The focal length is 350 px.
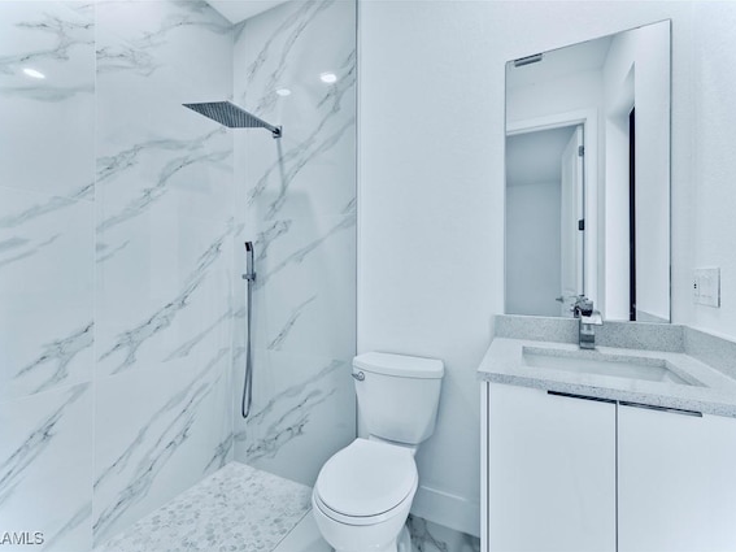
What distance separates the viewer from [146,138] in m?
1.63

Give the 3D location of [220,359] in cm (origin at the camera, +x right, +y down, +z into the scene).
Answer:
(-85, 47, 201)

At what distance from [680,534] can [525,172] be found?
4.02ft

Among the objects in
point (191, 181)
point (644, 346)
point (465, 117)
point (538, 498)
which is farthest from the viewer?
point (191, 181)

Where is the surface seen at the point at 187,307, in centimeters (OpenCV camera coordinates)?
(-94, 16, 183)

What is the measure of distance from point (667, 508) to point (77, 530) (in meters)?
1.98

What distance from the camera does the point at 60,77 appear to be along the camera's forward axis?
132cm

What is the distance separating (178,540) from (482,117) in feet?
7.29

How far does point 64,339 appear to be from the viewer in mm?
1341

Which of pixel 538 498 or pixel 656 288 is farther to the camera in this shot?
pixel 656 288

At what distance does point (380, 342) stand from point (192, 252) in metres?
1.09

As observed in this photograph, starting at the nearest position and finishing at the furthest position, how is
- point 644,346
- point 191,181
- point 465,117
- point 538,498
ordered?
point 538,498
point 644,346
point 465,117
point 191,181

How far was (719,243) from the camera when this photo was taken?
1.04 meters

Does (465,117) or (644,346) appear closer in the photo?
(644,346)

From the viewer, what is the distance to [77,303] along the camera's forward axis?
1.38 metres

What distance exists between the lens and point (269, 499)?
5.75 ft

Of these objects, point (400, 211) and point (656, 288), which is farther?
point (400, 211)

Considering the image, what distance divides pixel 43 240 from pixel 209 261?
28.5 inches

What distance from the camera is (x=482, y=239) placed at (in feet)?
4.99

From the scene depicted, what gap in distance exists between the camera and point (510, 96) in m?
1.47

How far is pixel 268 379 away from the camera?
76.0 inches

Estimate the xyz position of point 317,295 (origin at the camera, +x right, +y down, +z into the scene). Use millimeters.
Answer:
(-258, 98, 1788)

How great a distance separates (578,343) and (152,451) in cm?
194
